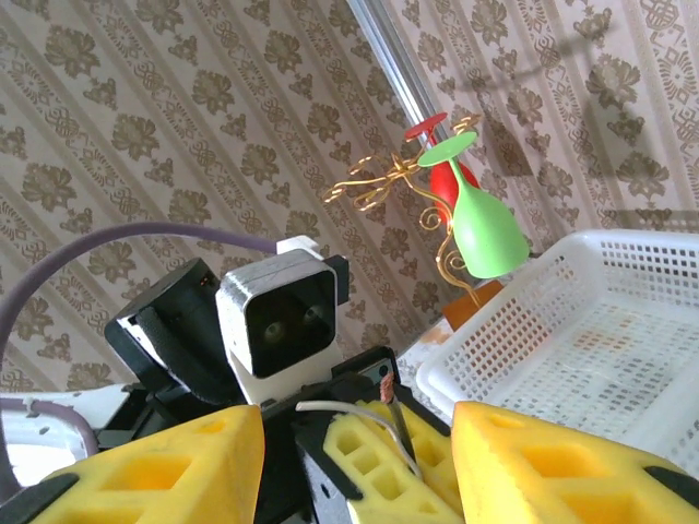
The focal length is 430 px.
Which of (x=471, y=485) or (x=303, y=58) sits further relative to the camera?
(x=303, y=58)

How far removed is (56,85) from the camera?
1.972ft

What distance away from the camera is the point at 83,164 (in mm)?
627

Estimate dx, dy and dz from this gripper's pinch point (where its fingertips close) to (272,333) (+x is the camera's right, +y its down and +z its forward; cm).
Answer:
(-3.3, -0.7, 7.6)

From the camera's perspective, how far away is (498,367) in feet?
1.944

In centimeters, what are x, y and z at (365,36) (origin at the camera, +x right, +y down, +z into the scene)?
(2.3, -41.5, 78.1)

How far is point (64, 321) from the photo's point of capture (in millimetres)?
641

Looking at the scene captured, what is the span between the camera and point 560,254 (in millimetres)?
626

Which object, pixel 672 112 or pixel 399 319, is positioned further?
pixel 399 319

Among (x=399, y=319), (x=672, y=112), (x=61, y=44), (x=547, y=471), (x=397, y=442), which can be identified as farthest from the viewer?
(x=399, y=319)

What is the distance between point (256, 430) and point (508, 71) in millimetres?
684

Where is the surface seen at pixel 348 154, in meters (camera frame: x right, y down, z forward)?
(-0.007, -0.200, 0.798)

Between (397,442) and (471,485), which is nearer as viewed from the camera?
(471,485)

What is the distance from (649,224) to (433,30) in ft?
1.481

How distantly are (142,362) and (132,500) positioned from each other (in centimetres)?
21.4

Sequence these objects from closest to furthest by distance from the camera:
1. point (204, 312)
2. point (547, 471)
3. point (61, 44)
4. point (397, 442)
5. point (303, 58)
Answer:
point (547, 471) → point (397, 442) → point (204, 312) → point (61, 44) → point (303, 58)

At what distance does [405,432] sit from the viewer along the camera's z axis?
16.1 cm

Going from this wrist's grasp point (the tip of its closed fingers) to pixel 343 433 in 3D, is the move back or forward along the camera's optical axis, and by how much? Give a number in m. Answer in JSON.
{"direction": "forward", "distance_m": 0.070}

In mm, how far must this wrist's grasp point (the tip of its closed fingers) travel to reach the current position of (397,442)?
74

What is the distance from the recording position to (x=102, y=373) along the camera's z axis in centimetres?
67.2

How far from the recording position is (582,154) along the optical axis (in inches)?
24.52

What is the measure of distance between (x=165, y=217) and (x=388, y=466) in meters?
0.636

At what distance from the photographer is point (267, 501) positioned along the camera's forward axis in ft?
0.576

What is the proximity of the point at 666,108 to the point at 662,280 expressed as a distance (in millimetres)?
213

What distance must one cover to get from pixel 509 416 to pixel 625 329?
23.29 inches

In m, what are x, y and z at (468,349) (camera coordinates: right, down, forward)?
(0.156, 0.120, 0.578)

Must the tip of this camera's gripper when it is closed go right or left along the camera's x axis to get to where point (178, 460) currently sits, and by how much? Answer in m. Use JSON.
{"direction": "left", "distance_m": 0.030}
